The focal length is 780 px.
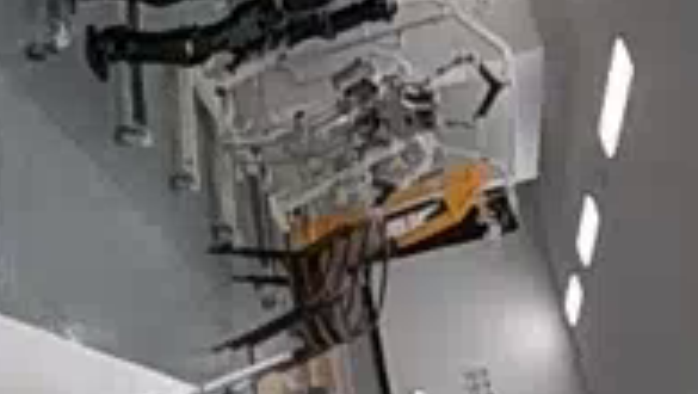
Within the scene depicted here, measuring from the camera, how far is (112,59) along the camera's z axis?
3.19 meters

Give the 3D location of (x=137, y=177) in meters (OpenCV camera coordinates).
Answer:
(-0.884, -0.082, 3.402)

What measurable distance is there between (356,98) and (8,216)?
2127mm

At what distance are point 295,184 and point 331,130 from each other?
3.459ft

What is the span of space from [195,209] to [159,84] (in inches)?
25.38

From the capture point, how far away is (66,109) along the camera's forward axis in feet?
9.53

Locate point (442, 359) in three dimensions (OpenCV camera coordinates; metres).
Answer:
(0.857, 1.481, 6.991)

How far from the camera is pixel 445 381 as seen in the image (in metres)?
6.98

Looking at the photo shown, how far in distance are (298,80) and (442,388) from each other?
10.790ft

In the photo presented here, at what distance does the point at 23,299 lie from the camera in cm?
233.7

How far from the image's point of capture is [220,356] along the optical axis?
3.85 metres

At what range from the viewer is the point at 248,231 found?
15.915 ft

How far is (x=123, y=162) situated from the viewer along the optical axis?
3294mm

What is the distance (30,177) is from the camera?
253.9 centimetres

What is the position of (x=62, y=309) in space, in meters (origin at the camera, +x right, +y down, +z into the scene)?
(-0.893, 0.357, 2.535)

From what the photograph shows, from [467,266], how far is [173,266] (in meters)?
3.90

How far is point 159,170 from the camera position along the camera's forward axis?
145.06 inches
